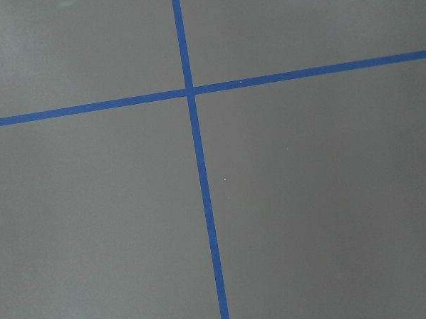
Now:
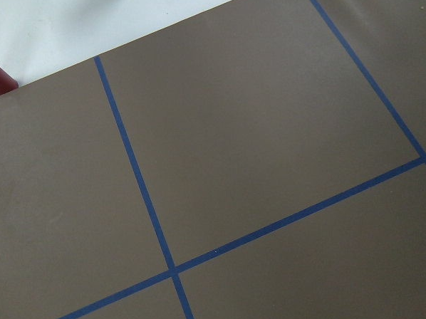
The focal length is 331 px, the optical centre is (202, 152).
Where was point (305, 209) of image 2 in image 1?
[352, 62]
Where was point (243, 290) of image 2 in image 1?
[260, 128]
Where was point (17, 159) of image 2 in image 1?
out of view
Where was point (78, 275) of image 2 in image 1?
[85, 70]
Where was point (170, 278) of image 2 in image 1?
[185, 97]
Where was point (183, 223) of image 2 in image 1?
[212, 43]
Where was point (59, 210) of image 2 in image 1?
out of view
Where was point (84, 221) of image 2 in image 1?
[100, 13]
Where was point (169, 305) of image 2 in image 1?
[178, 123]
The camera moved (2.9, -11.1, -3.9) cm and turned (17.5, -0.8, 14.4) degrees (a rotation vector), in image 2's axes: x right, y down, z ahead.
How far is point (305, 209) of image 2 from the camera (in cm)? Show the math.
In image 1: (352, 62)
Lens distortion: small
Corrected for the turn = (352, 62) rotated by (-17.5, 0.8, -14.4) degrees = (336, 131)
Shift in y = 131 − 209 = -78 px
Pixels from centre = 131 − 152 = -21 px
Depth = (focal length × move down − pixels from centre × move ahead) / shift = (331 × (-11.1) − (-21) × (-3.9)) / (-78) = (-3674.1 − 81.9) / (-78) = -3756 / (-78) = 48.2 cm
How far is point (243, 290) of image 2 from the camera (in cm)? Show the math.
In image 1: (260, 128)
Lens distortion: small
Corrected for the turn = (260, 128) rotated by (-17.5, 0.8, -14.4) degrees = (271, 215)
Shift in y = 215 − 290 = -75 px
Pixels from centre = 215 − 152 = 63 px
Depth = (focal length × move down − pixels from centre × move ahead) / shift = (331 × (-11.1) − 63 × (-3.9)) / (-75) = (-3674.1 − (-245.7)) / (-75) = -3428.4 / (-75) = 45.7 cm
